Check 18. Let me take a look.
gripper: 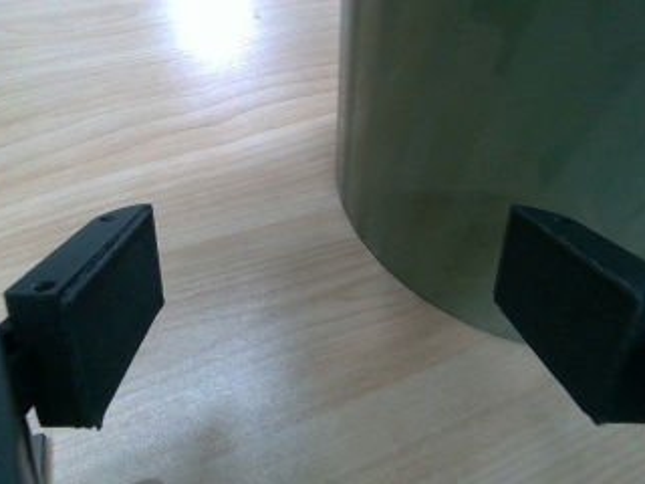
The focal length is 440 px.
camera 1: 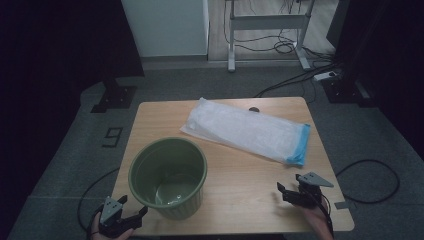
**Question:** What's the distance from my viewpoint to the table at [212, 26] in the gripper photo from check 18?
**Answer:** approx. 272 mm

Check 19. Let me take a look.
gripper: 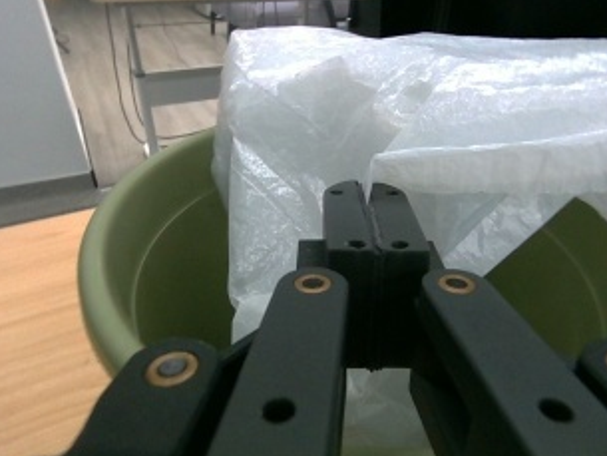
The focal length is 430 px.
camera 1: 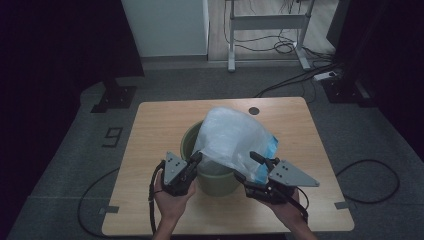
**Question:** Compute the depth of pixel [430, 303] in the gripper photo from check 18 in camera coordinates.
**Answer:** approx. 164 mm

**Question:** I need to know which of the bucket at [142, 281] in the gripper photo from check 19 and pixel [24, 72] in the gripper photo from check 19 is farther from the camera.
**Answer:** pixel [24, 72] in the gripper photo from check 19

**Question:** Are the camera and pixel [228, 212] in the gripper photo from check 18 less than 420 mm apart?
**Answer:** yes

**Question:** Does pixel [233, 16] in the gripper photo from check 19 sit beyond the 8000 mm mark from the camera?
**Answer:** no

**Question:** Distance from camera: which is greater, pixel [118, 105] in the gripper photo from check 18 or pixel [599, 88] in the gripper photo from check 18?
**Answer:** pixel [118, 105] in the gripper photo from check 18

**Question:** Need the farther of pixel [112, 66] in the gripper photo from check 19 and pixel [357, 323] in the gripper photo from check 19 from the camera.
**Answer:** pixel [112, 66] in the gripper photo from check 19

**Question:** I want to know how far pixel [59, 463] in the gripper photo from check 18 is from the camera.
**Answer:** approx. 122 mm

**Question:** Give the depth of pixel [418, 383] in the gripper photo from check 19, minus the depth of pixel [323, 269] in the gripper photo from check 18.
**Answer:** -87 mm

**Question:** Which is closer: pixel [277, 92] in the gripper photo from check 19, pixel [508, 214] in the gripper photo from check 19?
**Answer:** pixel [508, 214] in the gripper photo from check 19

